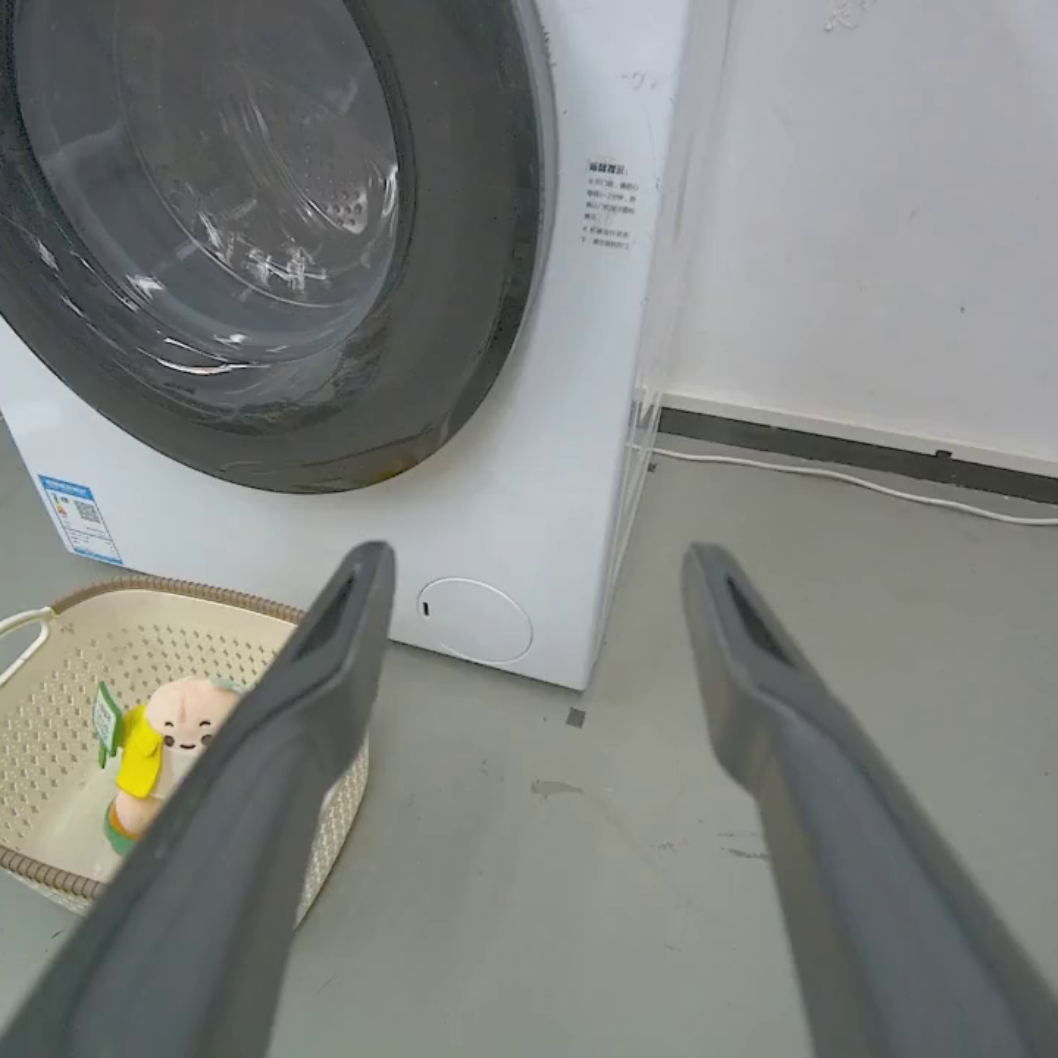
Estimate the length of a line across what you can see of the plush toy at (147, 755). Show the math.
True span ≈ 11.9 cm
Edges: (108, 809), (204, 679)
Apparent span = √((204 − 108)² + (809 − 679)²) = 162 px
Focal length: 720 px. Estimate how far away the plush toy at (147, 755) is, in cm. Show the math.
Distance = focal length × true span ÷ apparent span = 720 × 11.9 ÷ 162 = 52.9 cm
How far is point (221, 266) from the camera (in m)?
0.57
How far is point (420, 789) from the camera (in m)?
0.64
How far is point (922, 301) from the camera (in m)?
0.88
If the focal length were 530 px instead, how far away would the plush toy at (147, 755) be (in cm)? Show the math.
Distance = focal length × true span ÷ apparent span = 530 × 11.9 ÷ 162 = 38.9 cm
